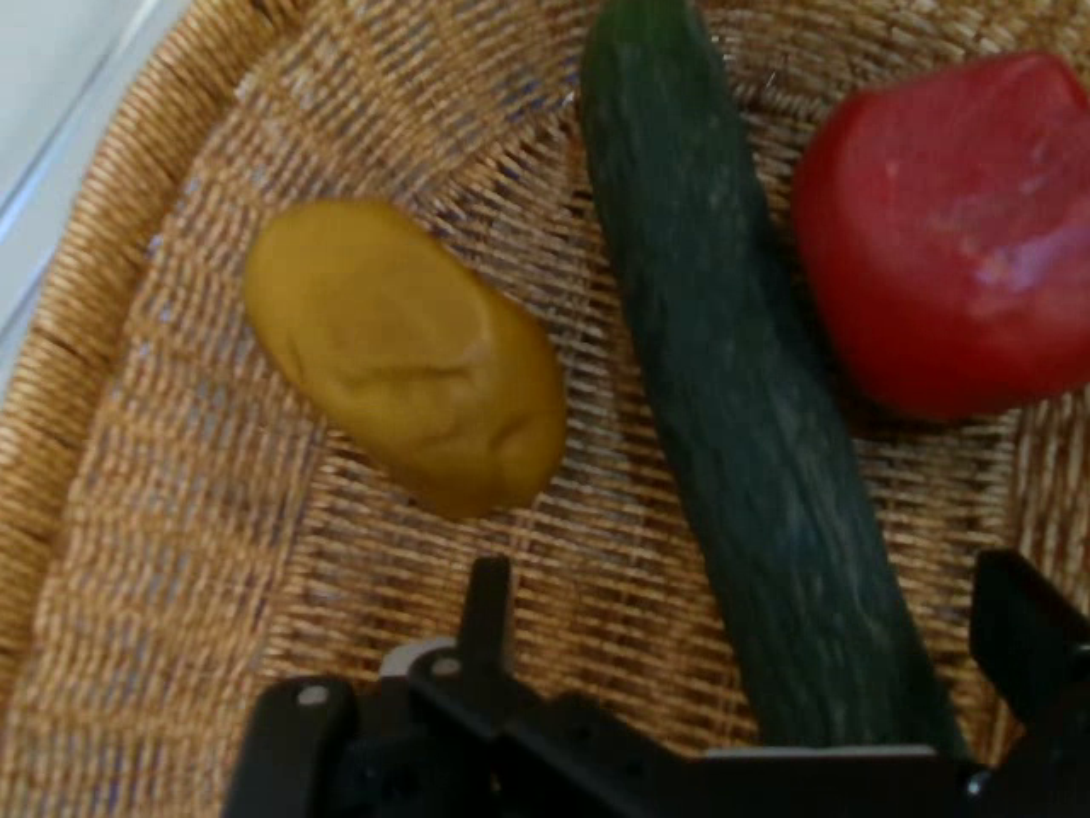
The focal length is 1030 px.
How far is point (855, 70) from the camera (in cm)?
27.2
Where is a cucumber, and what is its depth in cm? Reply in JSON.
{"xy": [748, 443], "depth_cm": 21.9}
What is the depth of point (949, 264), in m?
0.20
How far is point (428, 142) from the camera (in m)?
0.29
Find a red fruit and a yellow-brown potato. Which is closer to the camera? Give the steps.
Red fruit: pixel (964, 232), depth ~ 20.0 cm
Yellow-brown potato: pixel (409, 360), depth ~ 22.6 cm
Comparison: 20.0 < 22.6
Closer to the camera: red fruit
